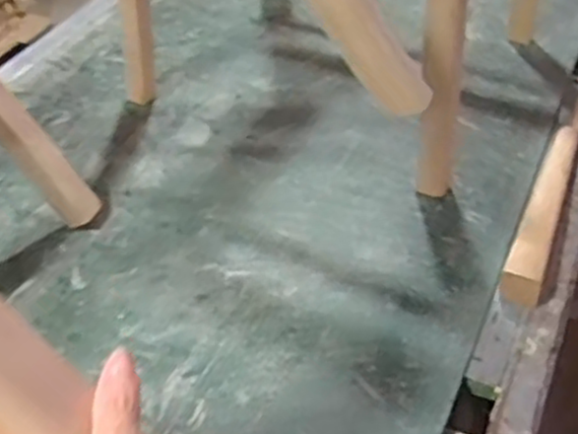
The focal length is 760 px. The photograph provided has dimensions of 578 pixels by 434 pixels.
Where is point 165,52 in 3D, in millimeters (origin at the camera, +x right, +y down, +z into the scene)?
(-212, -283, 1314)

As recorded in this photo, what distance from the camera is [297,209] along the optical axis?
3.271 ft

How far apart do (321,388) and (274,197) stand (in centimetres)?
31.2

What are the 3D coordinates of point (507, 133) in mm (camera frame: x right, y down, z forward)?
(319, -121, 1100)

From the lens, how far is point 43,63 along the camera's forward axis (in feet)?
4.223

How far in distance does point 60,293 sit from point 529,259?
1.775 feet

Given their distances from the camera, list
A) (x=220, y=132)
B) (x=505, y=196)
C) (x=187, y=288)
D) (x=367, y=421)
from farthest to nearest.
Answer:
(x=220, y=132) → (x=505, y=196) → (x=187, y=288) → (x=367, y=421)

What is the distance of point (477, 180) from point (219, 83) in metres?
0.451

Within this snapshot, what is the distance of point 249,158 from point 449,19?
1.139ft

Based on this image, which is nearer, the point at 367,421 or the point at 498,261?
the point at 367,421

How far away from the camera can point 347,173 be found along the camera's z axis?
3.409ft

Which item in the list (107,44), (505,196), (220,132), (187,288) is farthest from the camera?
(107,44)

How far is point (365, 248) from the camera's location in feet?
3.107

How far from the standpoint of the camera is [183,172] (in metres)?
1.058

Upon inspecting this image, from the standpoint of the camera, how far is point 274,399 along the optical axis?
0.777 metres

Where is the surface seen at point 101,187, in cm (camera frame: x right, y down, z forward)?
(-25.5, -4.0, 104.2)

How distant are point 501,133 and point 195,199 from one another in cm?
45.4

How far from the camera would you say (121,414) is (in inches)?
13.23

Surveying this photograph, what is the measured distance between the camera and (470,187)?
100.9 cm

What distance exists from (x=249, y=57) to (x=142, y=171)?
12.75 inches

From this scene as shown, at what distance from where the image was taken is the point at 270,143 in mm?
1085

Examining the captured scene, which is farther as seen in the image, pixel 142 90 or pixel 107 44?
pixel 107 44

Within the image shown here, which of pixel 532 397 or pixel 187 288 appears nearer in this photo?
pixel 532 397
